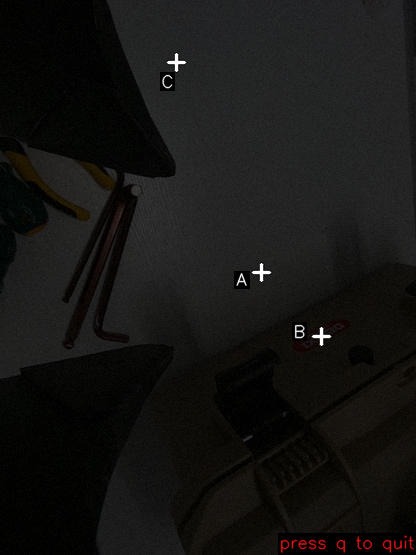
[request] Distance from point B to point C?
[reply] 32.4 cm.
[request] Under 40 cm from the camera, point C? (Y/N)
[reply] Y.
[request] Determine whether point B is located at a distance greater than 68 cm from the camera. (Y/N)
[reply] N.
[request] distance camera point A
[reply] 42.6 cm.
